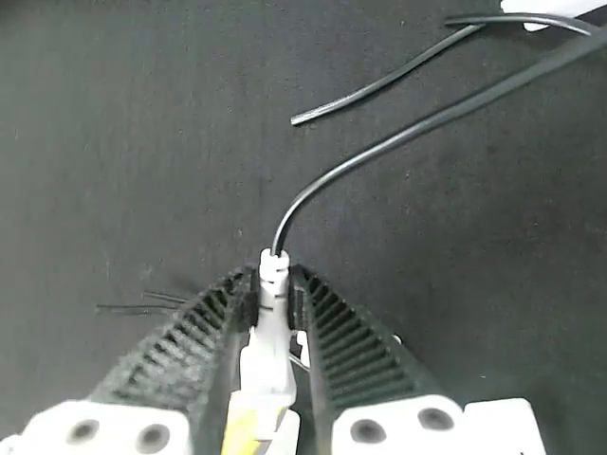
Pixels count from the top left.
1. How much further from the camera does the point at <320, 210> appear to be than the point at <263, 354>?
4.8 inches
2. How far back from the lens is the point at <172, 33>?
13.0 inches
3. What is the distance between the camera and the point at <450, 64>?
9.2 inches
